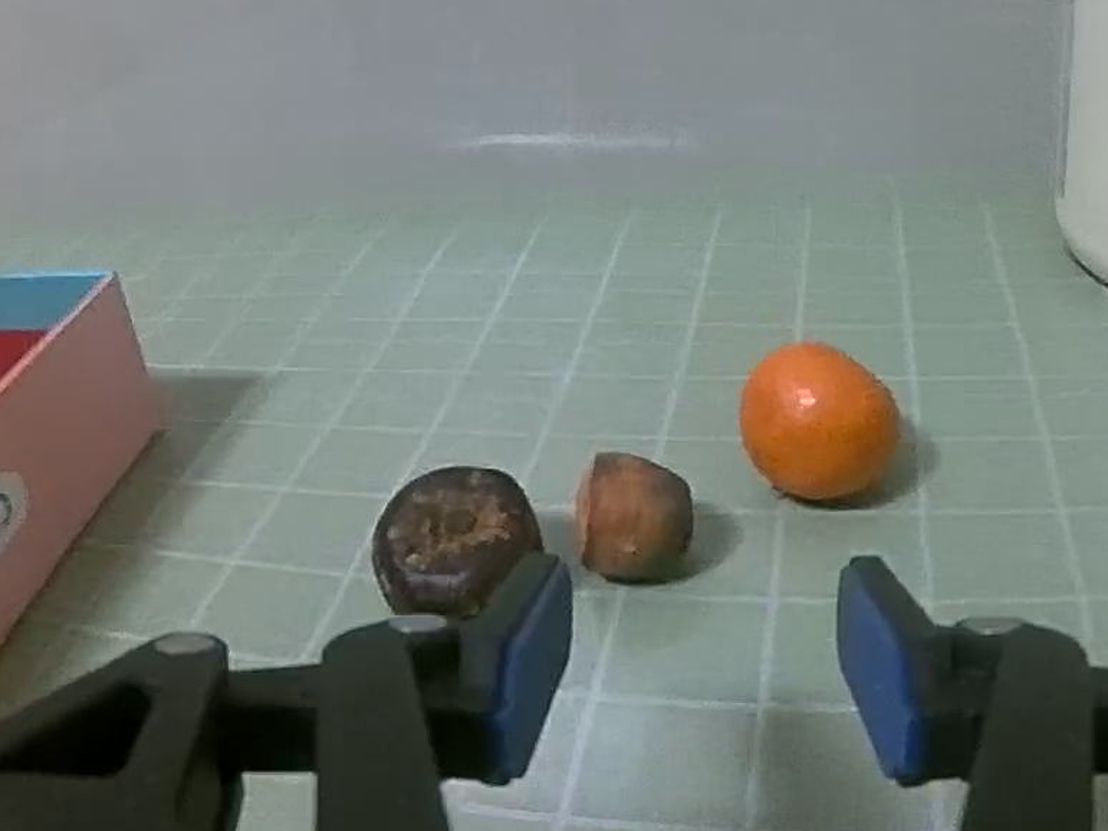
The true width of the brown fruit near x=634, y=508 is 2.7 cm.
The brown fruit near x=634, y=508 appears at a camera distance of 24.3 cm.
The depth of the dark fruit near x=450, y=534 is 23.9 cm.
